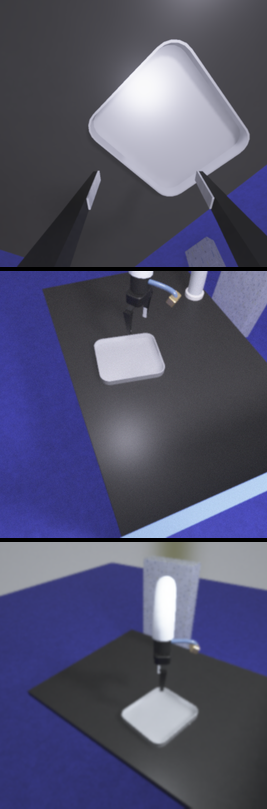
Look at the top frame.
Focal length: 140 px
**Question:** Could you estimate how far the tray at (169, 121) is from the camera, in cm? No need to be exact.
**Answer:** 27 centimetres

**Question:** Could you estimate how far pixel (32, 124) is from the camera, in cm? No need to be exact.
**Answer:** 28 centimetres

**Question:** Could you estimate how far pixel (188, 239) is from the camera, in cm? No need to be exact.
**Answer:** 173 centimetres

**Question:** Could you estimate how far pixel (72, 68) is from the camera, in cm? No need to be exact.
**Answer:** 24 centimetres

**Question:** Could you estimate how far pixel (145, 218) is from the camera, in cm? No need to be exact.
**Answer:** 39 centimetres

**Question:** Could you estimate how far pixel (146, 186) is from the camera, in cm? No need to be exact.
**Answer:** 34 centimetres

